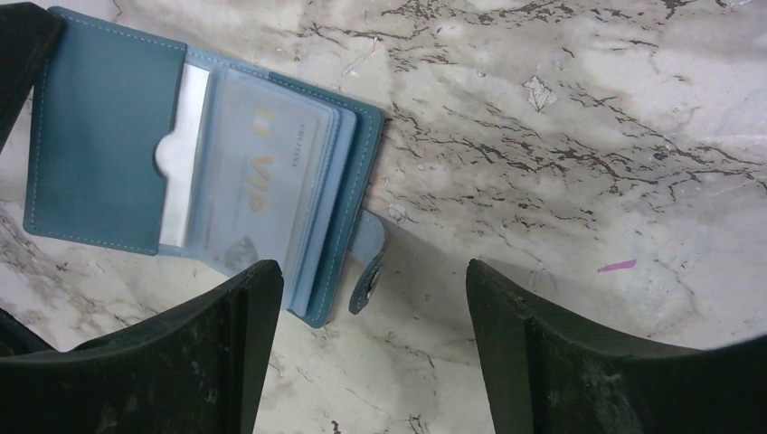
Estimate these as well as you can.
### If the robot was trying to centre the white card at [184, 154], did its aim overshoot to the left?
no

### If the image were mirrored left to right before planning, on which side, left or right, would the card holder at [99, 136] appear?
right

